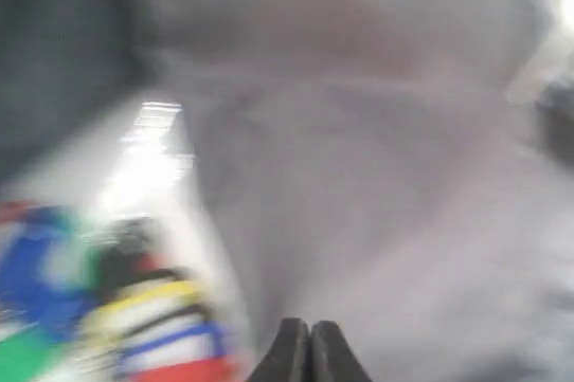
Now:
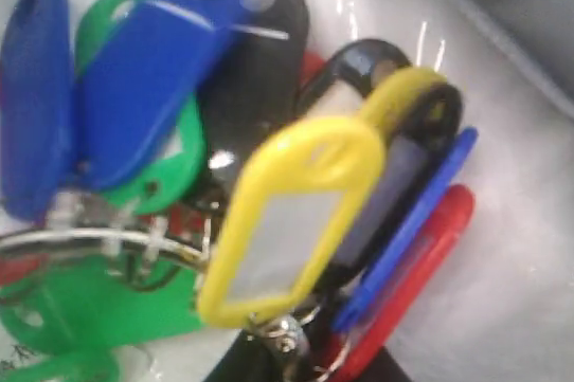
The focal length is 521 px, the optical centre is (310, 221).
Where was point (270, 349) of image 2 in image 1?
moved
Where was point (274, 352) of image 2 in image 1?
moved
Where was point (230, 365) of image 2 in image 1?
on the gripper
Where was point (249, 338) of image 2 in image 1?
on the gripper
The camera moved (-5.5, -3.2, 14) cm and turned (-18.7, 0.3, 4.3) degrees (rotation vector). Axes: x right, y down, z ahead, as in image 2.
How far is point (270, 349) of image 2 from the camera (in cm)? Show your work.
Same point in image 1: it moved, so can't triangulate
Depth ≈ 9.7 cm
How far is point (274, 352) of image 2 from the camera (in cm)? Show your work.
Same point in image 1: it moved, so can't triangulate
Depth ≈ 9.6 cm
